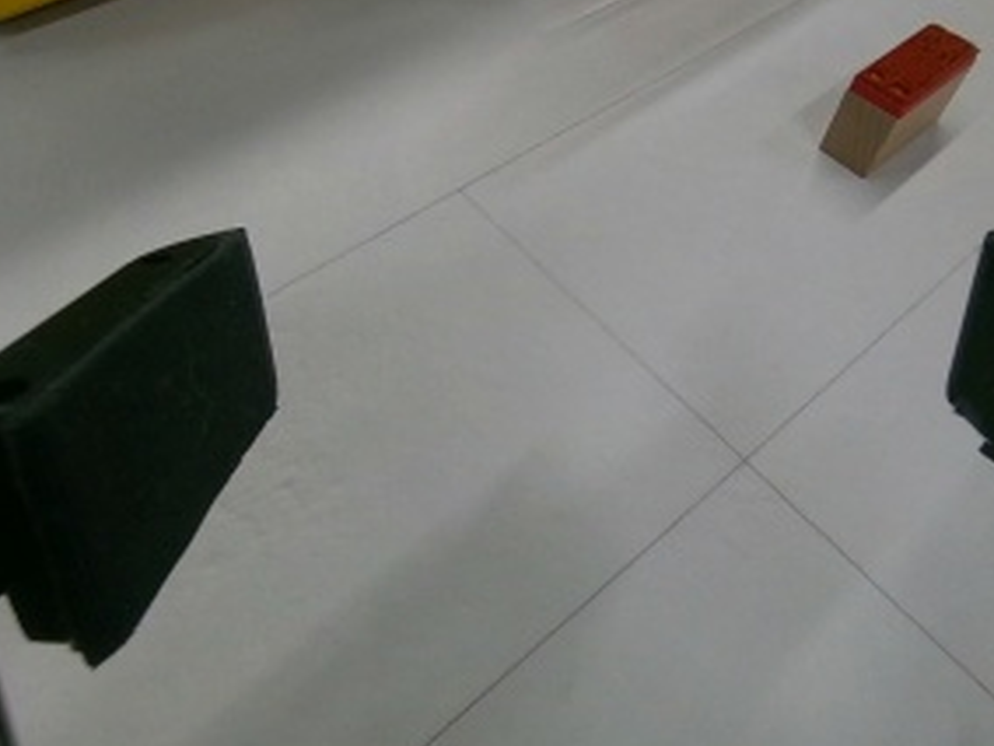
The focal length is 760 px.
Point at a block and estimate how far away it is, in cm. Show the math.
Pixel: (897, 96)
Opposite edges: (824, 153), (969, 43)
Apparent size = sqrt((969 - 824)^2 + (153 - 43)^2) = 182 px
Actual size ≈ 4.3 cm
Distance = focal length * actual size / apparent size = 760 * 4.3 / 182 = 18.0 cm
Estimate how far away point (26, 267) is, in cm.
16.1
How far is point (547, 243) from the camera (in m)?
0.173
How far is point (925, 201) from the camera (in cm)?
18.7
